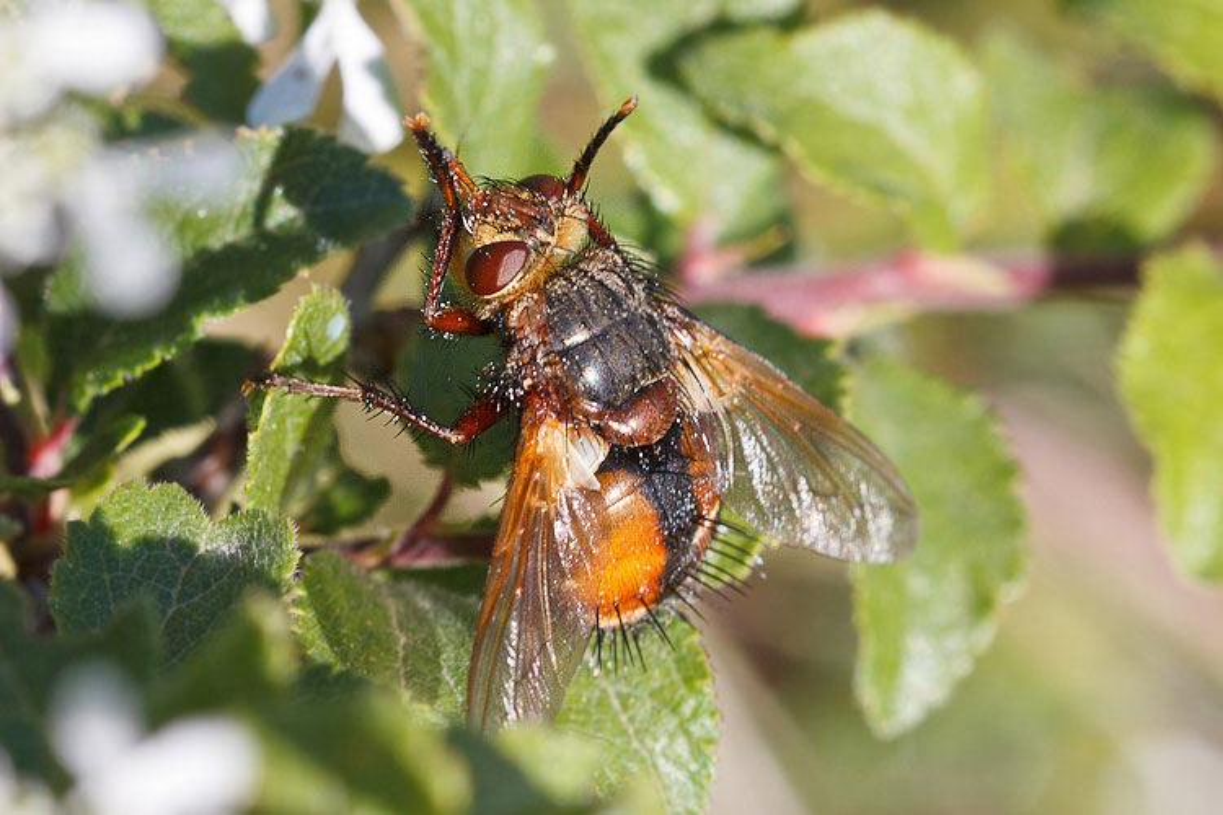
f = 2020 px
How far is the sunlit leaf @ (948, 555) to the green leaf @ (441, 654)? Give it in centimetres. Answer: 2.1
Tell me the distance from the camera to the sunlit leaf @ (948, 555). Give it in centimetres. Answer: 6.0
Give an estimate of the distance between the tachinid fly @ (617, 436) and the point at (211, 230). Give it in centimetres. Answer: 1.1
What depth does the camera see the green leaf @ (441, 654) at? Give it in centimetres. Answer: 4.5
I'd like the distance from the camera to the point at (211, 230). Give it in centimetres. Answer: 4.9
